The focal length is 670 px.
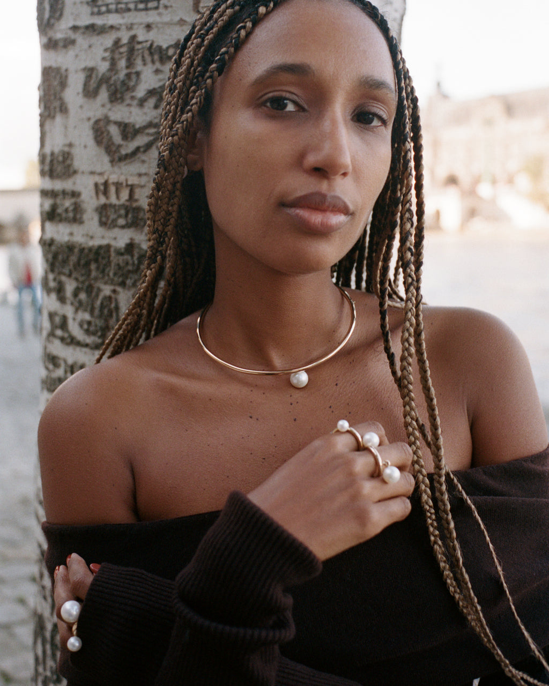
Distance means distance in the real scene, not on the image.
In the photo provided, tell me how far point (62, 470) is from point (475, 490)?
1059mm

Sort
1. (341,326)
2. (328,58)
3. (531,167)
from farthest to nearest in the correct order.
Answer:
(531,167)
(341,326)
(328,58)

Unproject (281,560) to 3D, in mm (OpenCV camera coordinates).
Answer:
(13, 434, 1343)

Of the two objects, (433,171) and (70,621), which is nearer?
(70,621)

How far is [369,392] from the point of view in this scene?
71.8 inches

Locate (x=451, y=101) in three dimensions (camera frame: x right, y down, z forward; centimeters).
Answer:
(1525, -2079, 5784)

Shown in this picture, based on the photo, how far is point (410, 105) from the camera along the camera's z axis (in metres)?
1.86

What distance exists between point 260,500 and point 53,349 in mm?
1287

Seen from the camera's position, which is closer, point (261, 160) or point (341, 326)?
point (261, 160)

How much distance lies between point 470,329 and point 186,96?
101 centimetres

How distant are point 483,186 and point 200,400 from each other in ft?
181

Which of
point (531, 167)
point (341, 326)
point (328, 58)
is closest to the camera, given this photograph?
point (328, 58)

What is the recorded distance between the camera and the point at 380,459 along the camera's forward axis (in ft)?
4.91

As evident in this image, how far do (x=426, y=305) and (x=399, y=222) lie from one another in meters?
0.26

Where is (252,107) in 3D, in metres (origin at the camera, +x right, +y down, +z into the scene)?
(-0.05, -0.57, 1.63)

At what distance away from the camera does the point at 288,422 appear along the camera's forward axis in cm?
178

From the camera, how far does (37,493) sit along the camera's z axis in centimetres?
254

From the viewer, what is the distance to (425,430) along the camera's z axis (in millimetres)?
1692

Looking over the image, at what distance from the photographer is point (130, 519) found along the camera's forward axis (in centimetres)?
173

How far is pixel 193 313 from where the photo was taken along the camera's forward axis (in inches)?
85.4

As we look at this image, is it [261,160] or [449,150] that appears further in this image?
[449,150]

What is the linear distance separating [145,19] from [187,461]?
135 centimetres

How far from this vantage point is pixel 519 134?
54.2 m
